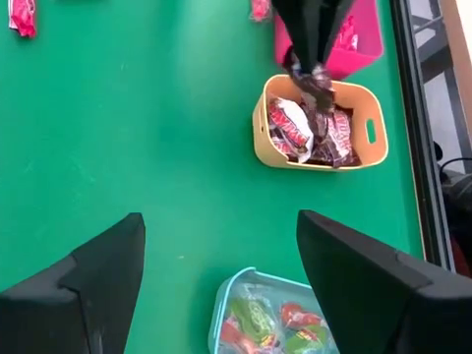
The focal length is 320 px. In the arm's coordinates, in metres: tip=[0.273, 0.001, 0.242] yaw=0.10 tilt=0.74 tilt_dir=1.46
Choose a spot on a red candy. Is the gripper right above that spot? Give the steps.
Red candy: pixel (21, 14)
Spot straight below the gripper: (154, 276)
Offset right in the image: about -0.175 m
Offset up in the image: about 0.291 m
Image right, in the arm's axes = (cos(yaw), sin(yaw)) = (cos(0.10), sin(0.10)) = (0.995, 0.100)
Image up, in the arm's axes = (-sin(yaw), cos(yaw)) = (-0.100, 0.995)
Move = offset right * image right + offset up * image up = -0.175 * (0.995, 0.100) + 0.291 * (-0.100, 0.995) = (-0.203, 0.272) m
New position = tip + move = (0.273, 0.001) + (-0.203, 0.272) = (0.070, 0.273) m
Length of the move = sqrt((-0.203)^2 + 0.272^2) = 0.339 m
Lined up (within 0.02 m)? 0.339 >= 0.02, so no
